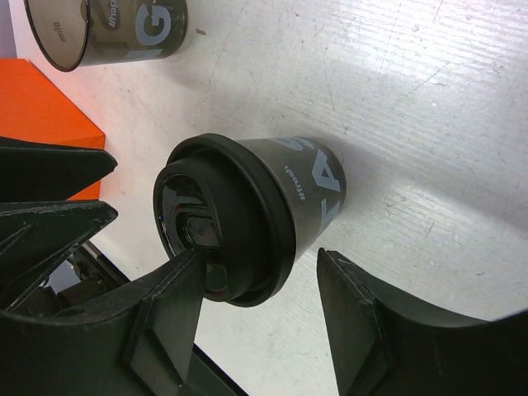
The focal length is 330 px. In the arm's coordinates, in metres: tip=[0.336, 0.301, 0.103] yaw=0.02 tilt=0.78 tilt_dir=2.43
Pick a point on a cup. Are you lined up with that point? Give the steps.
Cup: pixel (76, 32)
Going straight down, the gripper lands at: (255, 237)
Gap right in the picture ~ -0.201 m
Gap up in the picture ~ 0.098 m
Picture right, in the arm's axes = (cos(yaw), sin(yaw)) = (cos(0.02), sin(0.02)) = (1.000, 0.020)
Picture up, in the arm's axes = (-sin(yaw), cos(yaw)) = (-0.020, 1.000)
Move = gap right * picture right + gap up * picture up = -0.201 * (1.000, 0.020) + 0.098 * (-0.020, 1.000) = (-0.203, 0.094) m
Target = tip + move = (0.336, 0.301) + (-0.203, 0.094) = (0.133, 0.395) m
Distance to move = sqrt((-0.203)**2 + 0.094**2) = 0.224 m
Lined up (within 0.02 m)? 0.224 >= 0.02, so no
